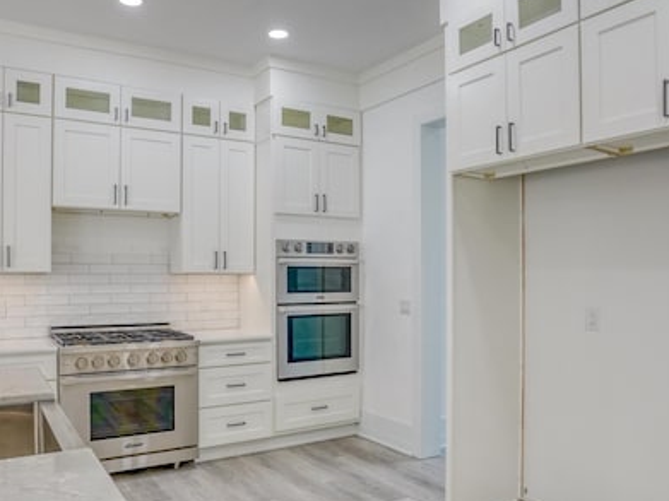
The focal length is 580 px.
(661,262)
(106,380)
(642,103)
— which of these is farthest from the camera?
(106,380)

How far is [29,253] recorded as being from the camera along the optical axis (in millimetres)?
3770

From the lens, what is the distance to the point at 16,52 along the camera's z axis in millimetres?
3793

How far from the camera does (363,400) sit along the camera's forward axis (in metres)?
4.79

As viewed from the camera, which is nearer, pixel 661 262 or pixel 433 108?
pixel 661 262

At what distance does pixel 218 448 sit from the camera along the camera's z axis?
4165 mm

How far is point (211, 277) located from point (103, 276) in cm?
87

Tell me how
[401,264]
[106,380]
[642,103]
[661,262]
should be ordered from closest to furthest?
[642,103] → [661,262] → [106,380] → [401,264]

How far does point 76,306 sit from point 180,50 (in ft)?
6.77

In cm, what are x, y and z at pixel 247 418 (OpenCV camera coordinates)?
(-66, 126, 426)

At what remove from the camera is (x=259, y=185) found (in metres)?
4.61

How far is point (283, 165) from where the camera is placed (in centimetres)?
450

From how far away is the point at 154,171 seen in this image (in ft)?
13.9

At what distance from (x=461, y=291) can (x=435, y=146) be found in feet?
5.21

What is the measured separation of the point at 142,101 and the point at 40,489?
3.54m

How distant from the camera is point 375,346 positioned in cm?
469

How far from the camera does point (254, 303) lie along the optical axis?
4660 millimetres

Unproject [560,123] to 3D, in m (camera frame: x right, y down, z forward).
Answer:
(1.01, -0.56, 2.70)

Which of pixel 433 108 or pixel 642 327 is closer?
pixel 642 327

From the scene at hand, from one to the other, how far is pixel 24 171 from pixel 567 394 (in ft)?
11.9

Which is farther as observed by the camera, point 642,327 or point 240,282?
point 240,282

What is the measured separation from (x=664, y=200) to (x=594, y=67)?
75 centimetres

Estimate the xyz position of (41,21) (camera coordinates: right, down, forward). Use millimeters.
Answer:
(-1928, -1504, 3768)
